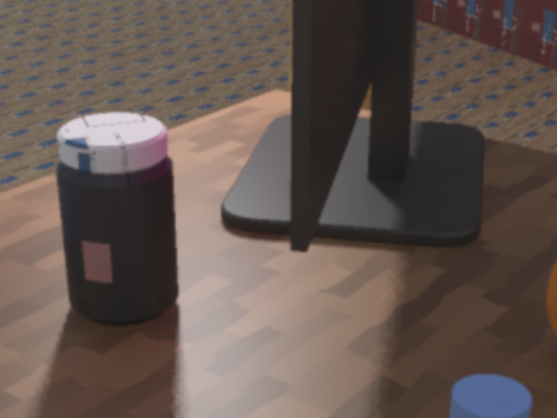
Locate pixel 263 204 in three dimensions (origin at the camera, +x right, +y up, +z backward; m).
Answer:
(-0.010, 0.003, -0.690)

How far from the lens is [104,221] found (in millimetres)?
532

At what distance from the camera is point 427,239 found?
65.1 cm

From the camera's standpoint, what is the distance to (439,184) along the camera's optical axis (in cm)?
72.4

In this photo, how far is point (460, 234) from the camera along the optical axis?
0.651 m

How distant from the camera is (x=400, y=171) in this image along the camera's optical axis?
725 mm

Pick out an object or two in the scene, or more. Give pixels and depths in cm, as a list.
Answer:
- monitor (358, 40): 61.8 cm
- jar (117, 218): 53.1 cm

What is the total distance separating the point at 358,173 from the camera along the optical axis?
0.743 metres

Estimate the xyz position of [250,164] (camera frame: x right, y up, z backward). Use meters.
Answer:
(-0.020, 0.032, -0.758)

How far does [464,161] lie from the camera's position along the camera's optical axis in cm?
76.6

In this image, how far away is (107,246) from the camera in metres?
0.537
